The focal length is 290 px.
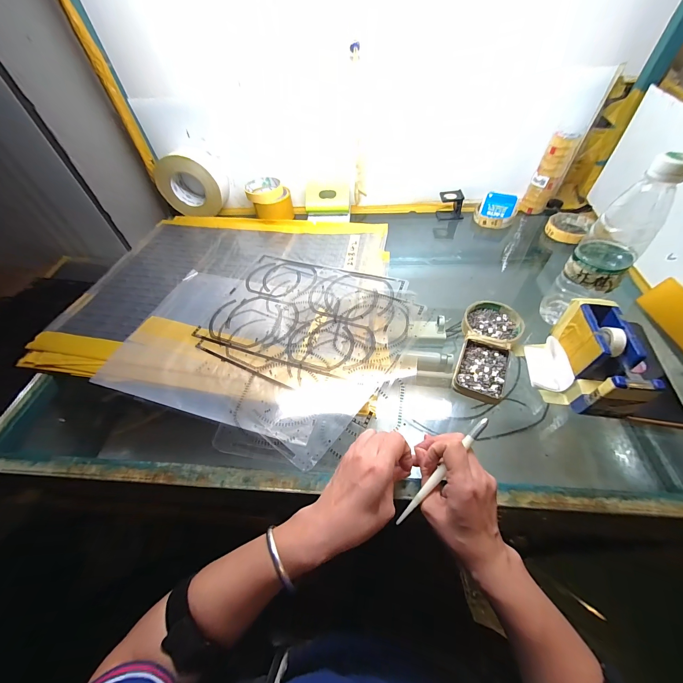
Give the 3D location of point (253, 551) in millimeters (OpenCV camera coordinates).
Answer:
(-83, 197, 275)

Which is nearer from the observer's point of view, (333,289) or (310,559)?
(310,559)

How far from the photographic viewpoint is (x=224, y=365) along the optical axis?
43.0 centimetres

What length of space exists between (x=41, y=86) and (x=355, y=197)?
734mm

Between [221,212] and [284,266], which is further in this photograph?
[221,212]

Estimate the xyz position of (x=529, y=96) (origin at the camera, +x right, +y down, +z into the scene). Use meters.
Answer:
(0.382, -0.498, 0.594)

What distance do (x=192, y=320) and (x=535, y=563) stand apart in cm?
125.7

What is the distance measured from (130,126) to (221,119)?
0.18 m

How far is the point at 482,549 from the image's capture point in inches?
10.47

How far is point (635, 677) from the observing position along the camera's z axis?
0.77 meters

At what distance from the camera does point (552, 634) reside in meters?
0.24

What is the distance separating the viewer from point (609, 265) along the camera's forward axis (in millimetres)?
403

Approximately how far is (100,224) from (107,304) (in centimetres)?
78.0

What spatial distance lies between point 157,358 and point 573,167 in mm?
940

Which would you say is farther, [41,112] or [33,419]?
[41,112]

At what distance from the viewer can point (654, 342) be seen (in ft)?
1.61

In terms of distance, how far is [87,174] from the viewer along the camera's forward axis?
78.7 centimetres

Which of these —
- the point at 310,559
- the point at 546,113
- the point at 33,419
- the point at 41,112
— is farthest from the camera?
the point at 41,112

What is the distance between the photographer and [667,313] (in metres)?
0.44

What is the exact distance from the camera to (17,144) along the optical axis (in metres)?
0.80

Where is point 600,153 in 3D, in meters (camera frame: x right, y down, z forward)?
(0.547, -0.395, 0.616)

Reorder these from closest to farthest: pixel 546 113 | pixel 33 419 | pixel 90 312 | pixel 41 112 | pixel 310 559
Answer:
pixel 310 559
pixel 33 419
pixel 90 312
pixel 546 113
pixel 41 112

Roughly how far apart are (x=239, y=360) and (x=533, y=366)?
1.382ft
